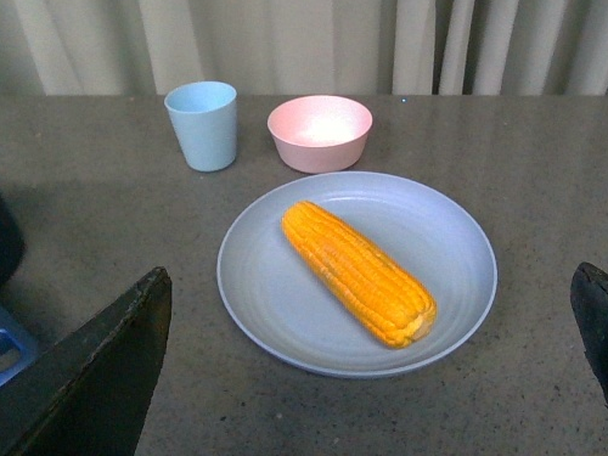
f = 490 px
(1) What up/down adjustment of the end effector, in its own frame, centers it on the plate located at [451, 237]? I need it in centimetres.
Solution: Down: 19.5 cm.
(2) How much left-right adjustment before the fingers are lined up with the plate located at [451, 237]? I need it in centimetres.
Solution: Right: 9.8 cm.
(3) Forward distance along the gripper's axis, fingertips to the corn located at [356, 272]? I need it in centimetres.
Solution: ~19.2 cm.
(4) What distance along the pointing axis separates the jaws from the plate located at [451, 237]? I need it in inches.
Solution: ~10.4 in.
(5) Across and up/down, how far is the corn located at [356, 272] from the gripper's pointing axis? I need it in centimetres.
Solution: Right: 1.1 cm, then down: 17.2 cm.
